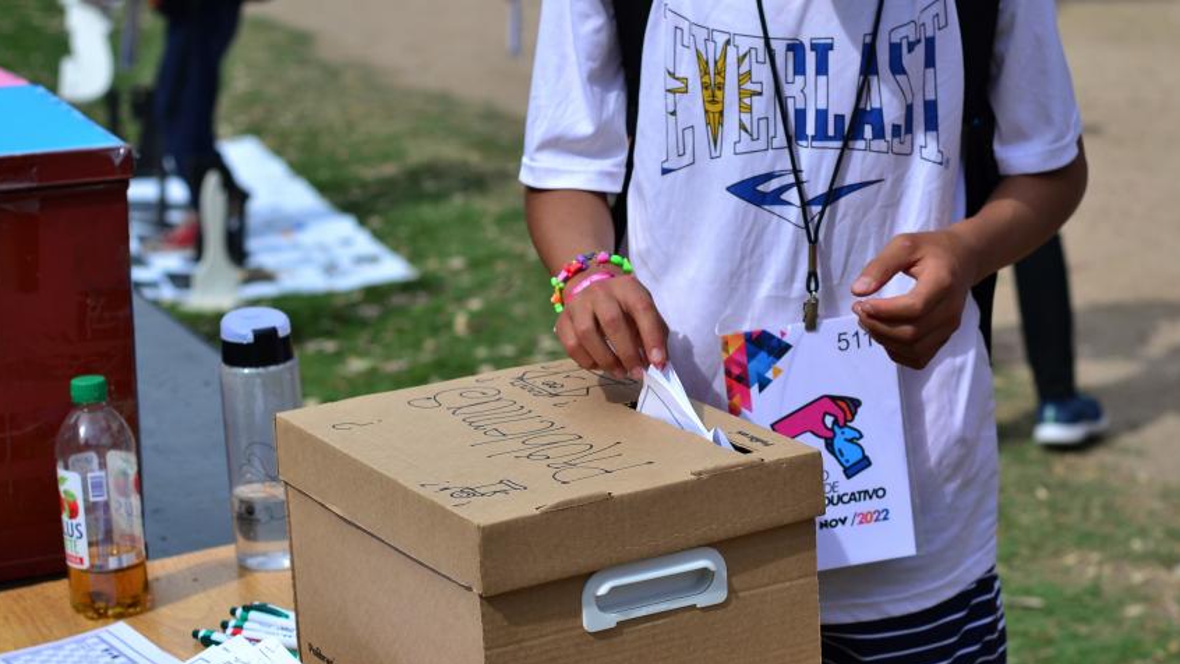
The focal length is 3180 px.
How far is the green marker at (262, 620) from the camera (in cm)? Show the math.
Opposite edges: (230, 619), (295, 623)
Actual span across the line of sight ≈ 5.7 cm
Span in pixels = √((295 − 230)² + (623 − 619)²) = 65 px
Distance from the camera = focal length × actual span ÷ span in pixels = 3180 × 5.7 ÷ 65 = 278.9 cm
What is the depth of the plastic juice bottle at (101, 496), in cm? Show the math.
Opposite edges: (91, 374), (109, 619)
Actual span across the line of sight ≈ 21.9 cm
Span in pixels = √((109 − 91)² + (619 − 374)²) = 246 px
Distance from the camera = focal length × actual span ÷ span in pixels = 3180 × 21.9 ÷ 246 = 283.1 cm
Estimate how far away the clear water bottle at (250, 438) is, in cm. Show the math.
Opposite edges: (255, 306), (273, 570)
Actual span across the line of sight ≈ 24.7 cm
Span in pixels = √((273 − 255)² + (570 − 306)²) = 265 px
Distance from the camera = focal length × actual span ÷ span in pixels = 3180 × 24.7 ÷ 265 = 296.4 cm
